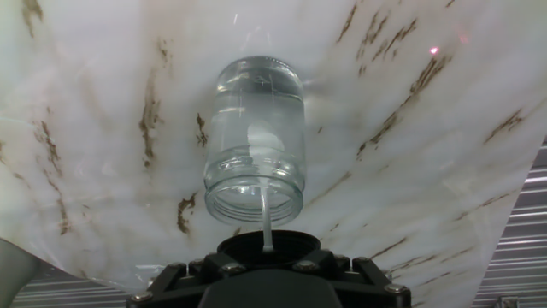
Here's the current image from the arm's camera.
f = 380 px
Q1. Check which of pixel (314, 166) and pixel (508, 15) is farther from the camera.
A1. pixel (314, 166)

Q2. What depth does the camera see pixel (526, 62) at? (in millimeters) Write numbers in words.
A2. two hundred sixty-seven millimetres

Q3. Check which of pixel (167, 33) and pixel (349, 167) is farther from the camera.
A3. pixel (349, 167)

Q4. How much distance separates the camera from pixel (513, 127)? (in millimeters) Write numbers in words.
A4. three hundred twenty-one millimetres

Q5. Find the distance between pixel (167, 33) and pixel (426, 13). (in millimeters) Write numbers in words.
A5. one hundred sixty-three millimetres

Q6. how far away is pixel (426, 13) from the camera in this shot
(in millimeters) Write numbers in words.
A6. two hundred thirty-seven millimetres

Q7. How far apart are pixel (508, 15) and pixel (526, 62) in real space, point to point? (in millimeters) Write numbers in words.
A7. forty-seven millimetres

